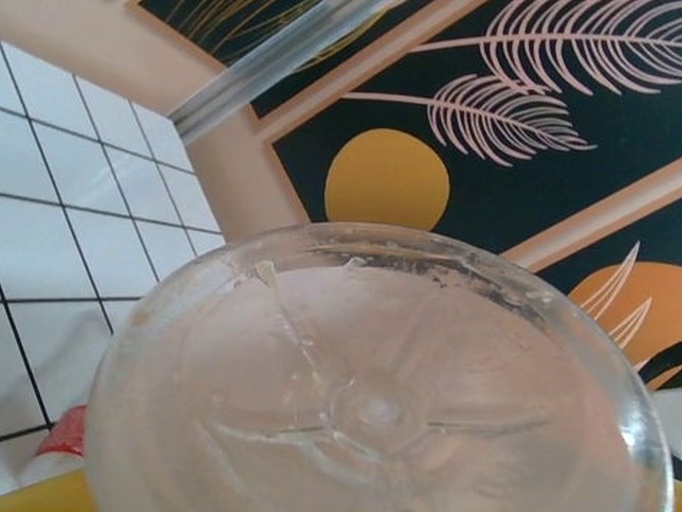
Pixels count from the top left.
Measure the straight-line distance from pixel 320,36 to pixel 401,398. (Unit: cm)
83 cm
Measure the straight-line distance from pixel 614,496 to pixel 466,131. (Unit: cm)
75 cm
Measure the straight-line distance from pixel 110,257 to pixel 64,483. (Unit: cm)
52 cm
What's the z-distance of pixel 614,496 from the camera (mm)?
63 mm
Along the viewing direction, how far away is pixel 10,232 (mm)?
463 mm
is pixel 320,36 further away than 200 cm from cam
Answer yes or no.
No
